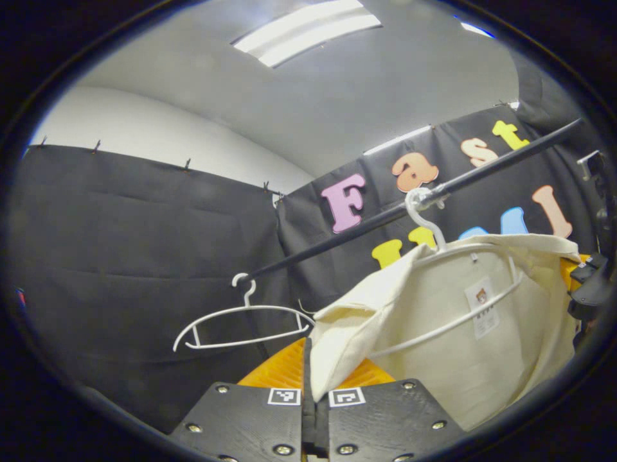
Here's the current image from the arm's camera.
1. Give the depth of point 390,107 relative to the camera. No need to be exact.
about 191 cm
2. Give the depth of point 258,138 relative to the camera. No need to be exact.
about 236 cm
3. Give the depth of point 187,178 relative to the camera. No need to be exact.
about 99 cm
